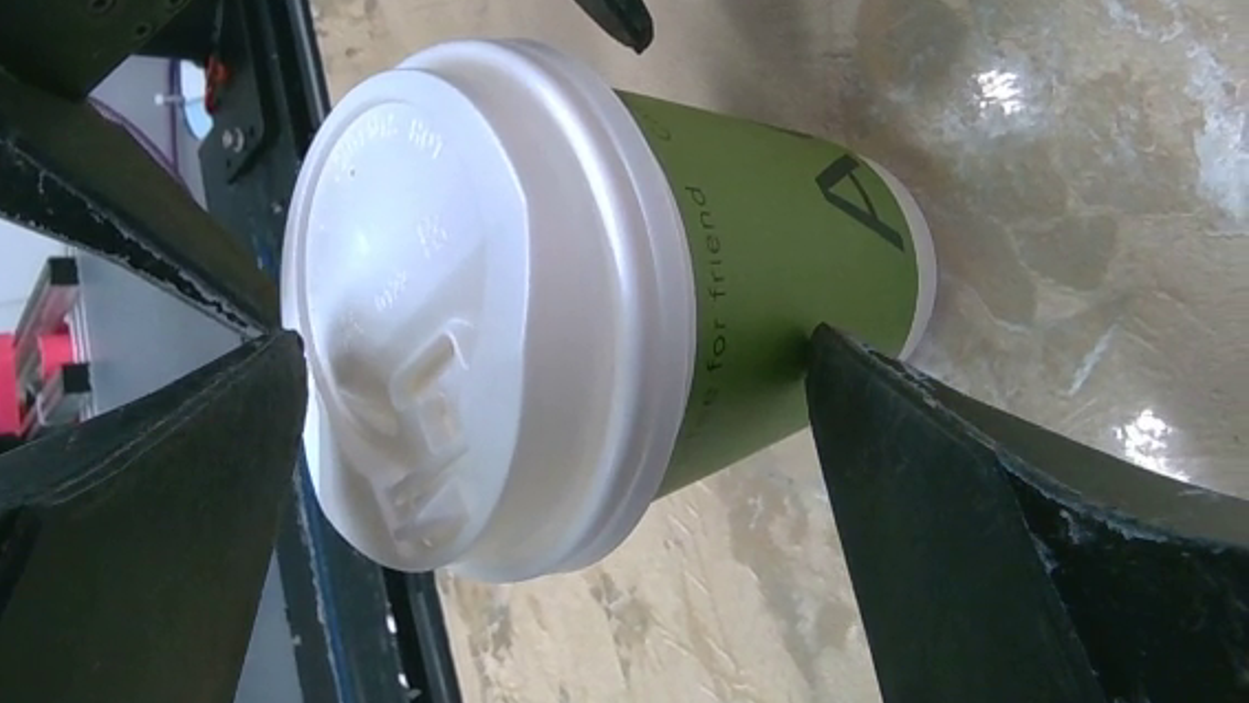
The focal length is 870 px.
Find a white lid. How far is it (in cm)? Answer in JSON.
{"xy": [487, 274], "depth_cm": 11.4}
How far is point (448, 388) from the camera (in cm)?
11.9
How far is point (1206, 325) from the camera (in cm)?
15.4
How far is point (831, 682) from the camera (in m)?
0.217
